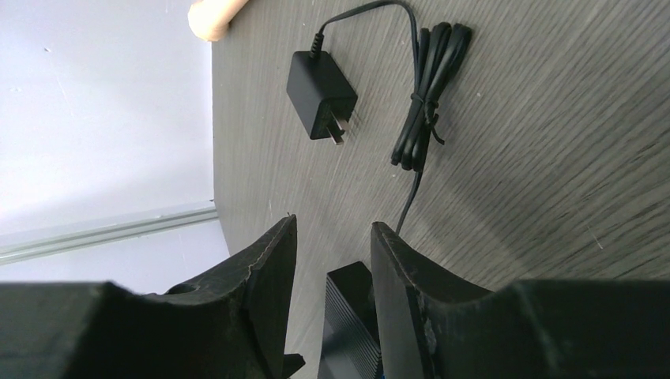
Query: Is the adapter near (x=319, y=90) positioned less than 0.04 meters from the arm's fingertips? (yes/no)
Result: No
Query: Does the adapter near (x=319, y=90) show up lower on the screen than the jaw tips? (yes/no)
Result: No
